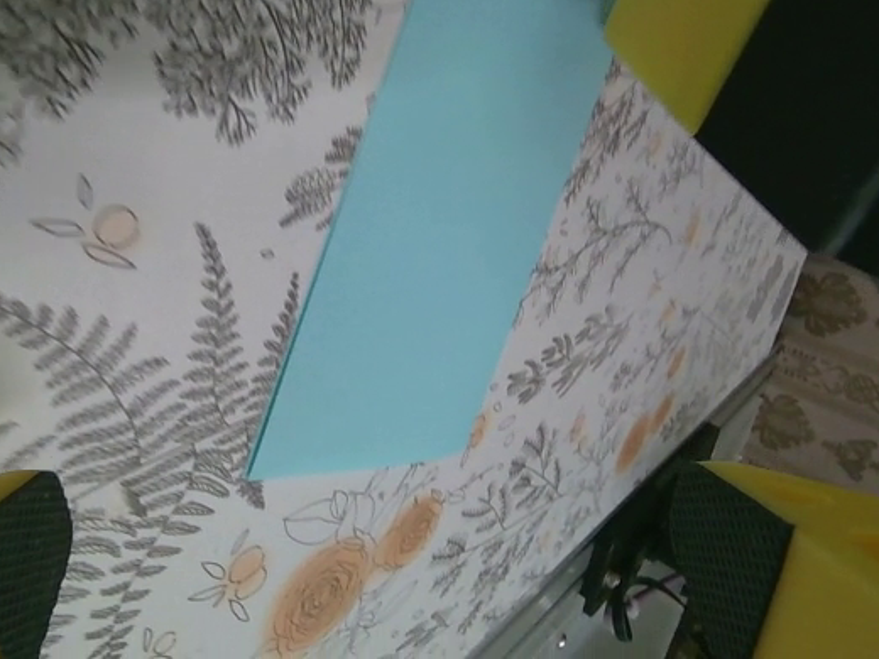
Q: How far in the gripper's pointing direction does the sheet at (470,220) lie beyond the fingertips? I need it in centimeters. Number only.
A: 10
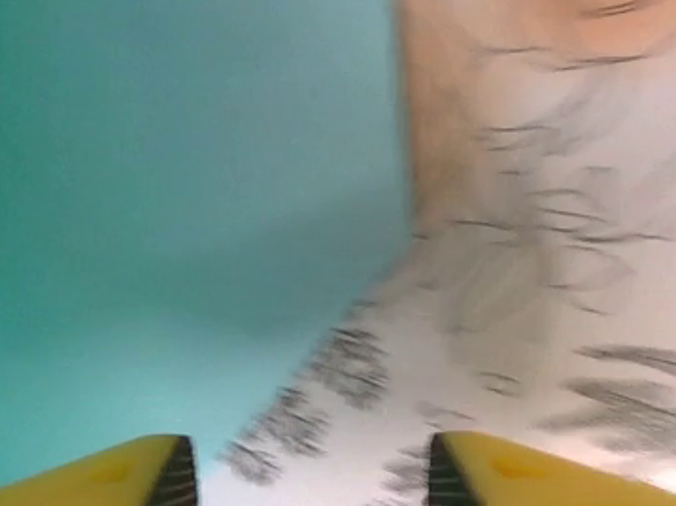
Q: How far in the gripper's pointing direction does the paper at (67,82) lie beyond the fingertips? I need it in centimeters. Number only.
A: 4
